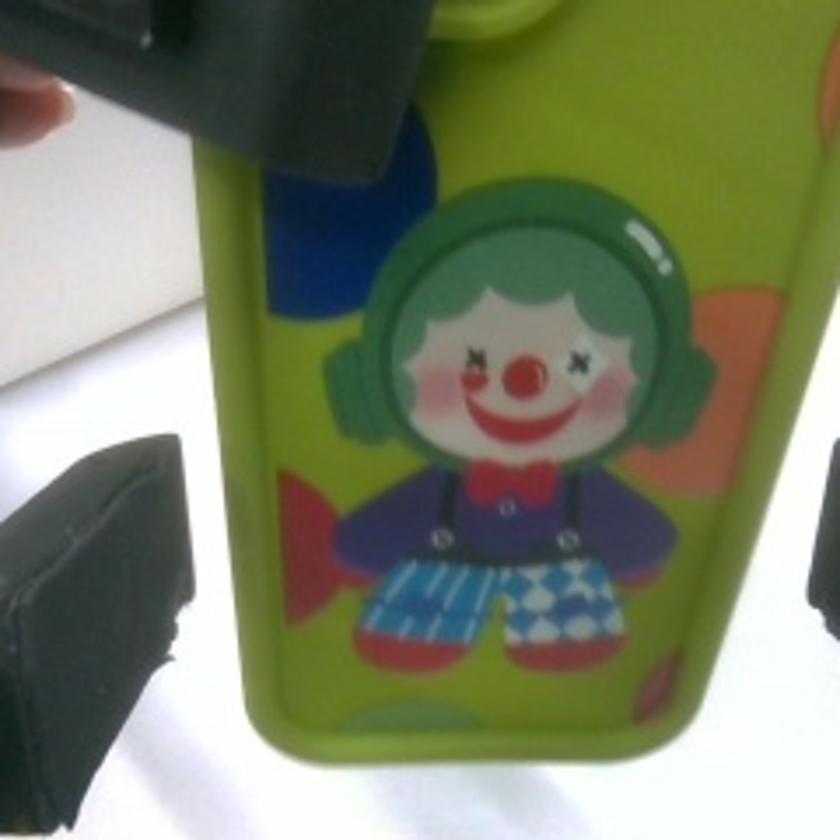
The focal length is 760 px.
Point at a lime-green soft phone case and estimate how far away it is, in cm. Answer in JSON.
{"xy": [516, 323], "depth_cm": 9.1}
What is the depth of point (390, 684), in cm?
11.8
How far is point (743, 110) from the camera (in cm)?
8.3
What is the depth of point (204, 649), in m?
0.20
